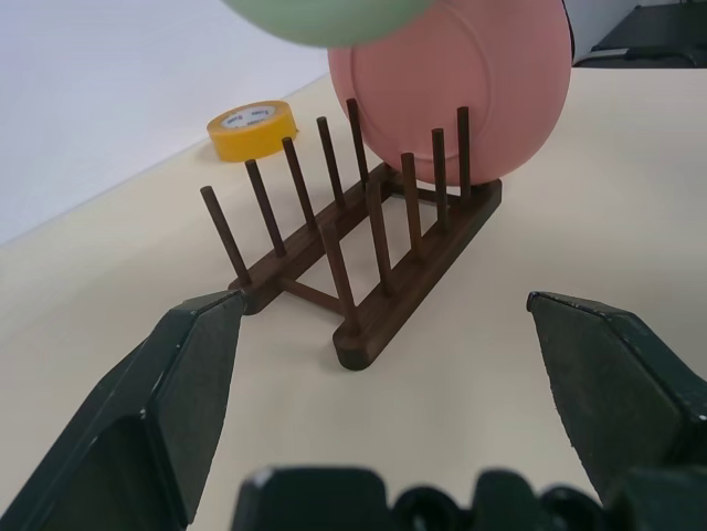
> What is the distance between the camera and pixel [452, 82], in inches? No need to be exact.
11
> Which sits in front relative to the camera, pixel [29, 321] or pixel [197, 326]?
pixel [197, 326]
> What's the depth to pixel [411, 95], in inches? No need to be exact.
12
